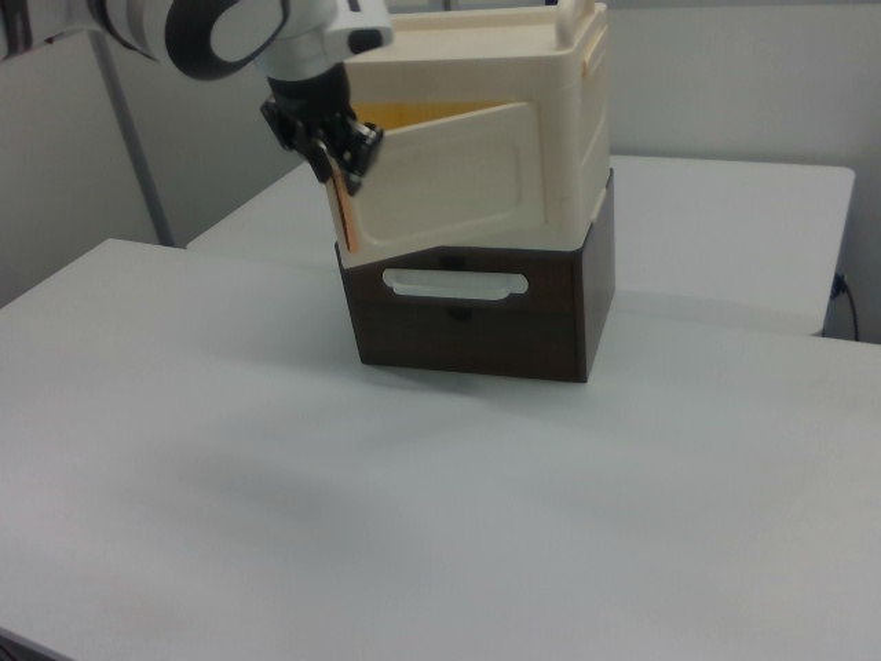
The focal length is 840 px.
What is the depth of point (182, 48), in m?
0.627
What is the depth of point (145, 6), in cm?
62.2
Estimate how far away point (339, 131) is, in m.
0.829
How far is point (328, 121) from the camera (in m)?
0.826
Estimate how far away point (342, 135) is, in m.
0.833
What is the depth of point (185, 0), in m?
0.611
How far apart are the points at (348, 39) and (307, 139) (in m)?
0.147
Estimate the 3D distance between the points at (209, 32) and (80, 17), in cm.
13.2
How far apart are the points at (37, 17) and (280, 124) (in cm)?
27.4
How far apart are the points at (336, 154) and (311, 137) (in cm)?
3.4
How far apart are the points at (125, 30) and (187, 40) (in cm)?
6.6
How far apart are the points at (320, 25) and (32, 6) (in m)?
0.224
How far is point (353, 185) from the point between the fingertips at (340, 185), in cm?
3.1
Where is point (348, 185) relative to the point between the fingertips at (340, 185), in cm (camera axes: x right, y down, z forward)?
1.2, 0.5, -3.0
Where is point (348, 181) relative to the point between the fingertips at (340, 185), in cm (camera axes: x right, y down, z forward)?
1.3, 0.2, -3.4
